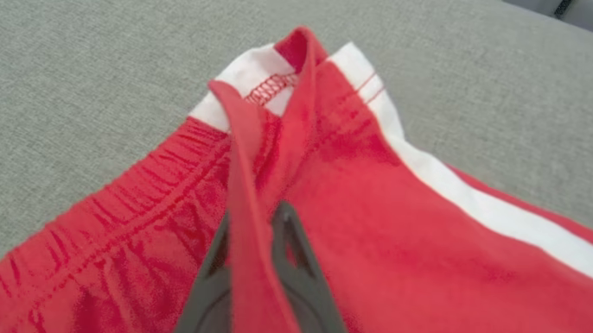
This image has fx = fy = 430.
<question>From the camera, how far is pixel (588, 169)?</question>
<answer>18.8 centimeters</answer>
<question>Need depth of pixel (584, 196) from the camera.</question>
<answer>18.0 centimeters</answer>
<question>Looking at this photo, what's the depth of pixel (494, 161)?</question>
<answer>18.6 centimeters</answer>
<question>Camera-to-pixel (179, 89) range?</question>
<answer>19.4 centimeters</answer>
